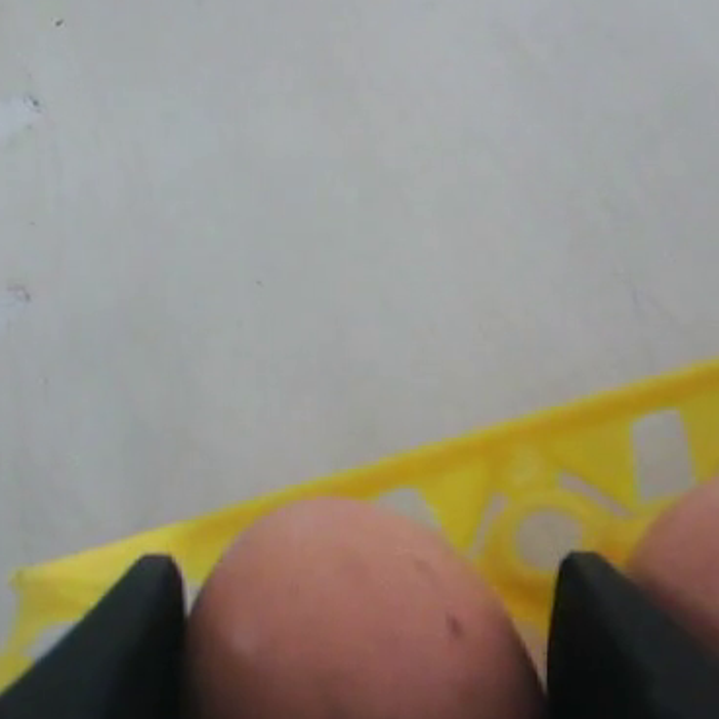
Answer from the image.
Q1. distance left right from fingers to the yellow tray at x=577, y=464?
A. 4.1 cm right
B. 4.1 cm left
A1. A.

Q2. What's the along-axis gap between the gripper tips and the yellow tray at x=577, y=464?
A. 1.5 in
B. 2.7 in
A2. B.

